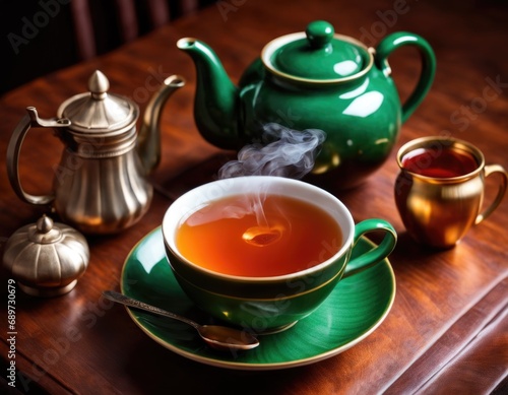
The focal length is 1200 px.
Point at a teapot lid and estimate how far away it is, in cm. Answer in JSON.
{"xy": [317, 55], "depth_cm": 85.7}
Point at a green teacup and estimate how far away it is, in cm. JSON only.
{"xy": [269, 289], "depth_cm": 70.7}
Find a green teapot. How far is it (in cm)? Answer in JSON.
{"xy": [313, 97], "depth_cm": 85.0}
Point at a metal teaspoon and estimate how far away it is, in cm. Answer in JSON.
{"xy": [204, 331], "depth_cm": 73.5}
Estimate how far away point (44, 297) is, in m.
0.790
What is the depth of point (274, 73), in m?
0.853
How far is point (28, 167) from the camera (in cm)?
91.3
